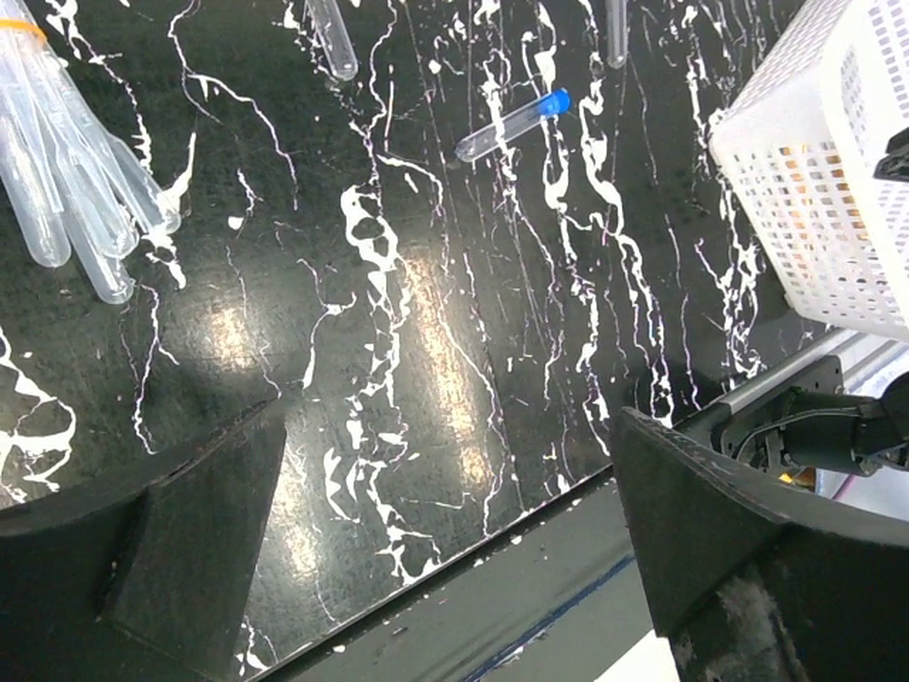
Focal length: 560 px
Operator: Suppose you trimmed away the right half of the picture. Would most of the pipettes near (78,171) remain?
Robot: yes
Operator: If the gripper traveled in a straight line from the camera to each object, which trip would be shorter, the blue-capped tube near (512,125) or the pipettes near (78,171)?
Robot: the pipettes
Operator: After a quarter turn to the right, which edge would the pipettes near (78,171) be closer to, the top or bottom?
Robot: top
